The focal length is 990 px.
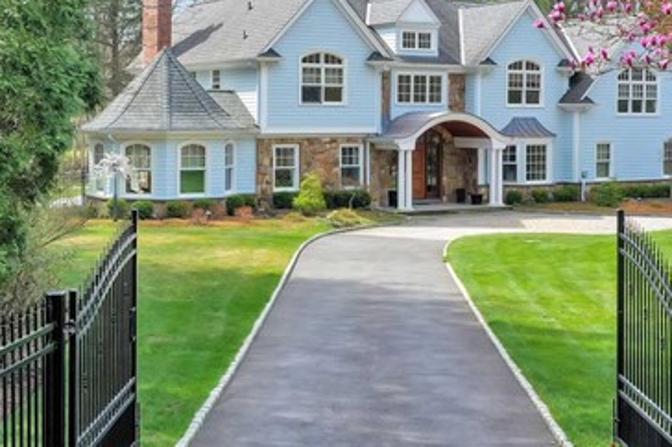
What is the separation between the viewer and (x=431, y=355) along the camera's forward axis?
1258 cm

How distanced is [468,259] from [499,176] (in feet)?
44.8

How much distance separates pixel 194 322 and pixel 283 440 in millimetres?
5953

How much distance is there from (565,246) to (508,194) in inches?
473

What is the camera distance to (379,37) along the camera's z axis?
34.3 m

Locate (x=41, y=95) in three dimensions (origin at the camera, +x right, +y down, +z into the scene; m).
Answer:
(-3.22, -1.41, 10.92)

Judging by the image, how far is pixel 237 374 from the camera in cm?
1157

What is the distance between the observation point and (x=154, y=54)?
112ft

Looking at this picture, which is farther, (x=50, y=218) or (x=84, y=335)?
(x=50, y=218)

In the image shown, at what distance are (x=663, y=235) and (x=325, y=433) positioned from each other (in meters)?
19.5

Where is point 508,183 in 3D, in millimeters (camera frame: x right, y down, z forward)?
(6381, -1465, 36314)

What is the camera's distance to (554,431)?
9.14 m

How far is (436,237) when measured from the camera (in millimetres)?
26414

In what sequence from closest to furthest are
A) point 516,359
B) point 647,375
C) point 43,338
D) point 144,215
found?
point 43,338, point 647,375, point 516,359, point 144,215

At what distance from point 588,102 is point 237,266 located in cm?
2109

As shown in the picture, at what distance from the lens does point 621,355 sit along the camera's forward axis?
8471 millimetres

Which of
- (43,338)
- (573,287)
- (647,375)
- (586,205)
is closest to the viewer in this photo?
(43,338)

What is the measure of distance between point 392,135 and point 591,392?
74.3ft

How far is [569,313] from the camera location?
15.7 metres

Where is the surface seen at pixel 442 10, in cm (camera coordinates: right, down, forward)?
(419, -841, 3855)

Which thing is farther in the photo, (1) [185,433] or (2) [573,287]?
(2) [573,287]

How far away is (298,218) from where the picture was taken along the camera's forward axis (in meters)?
30.1

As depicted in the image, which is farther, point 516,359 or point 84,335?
point 516,359
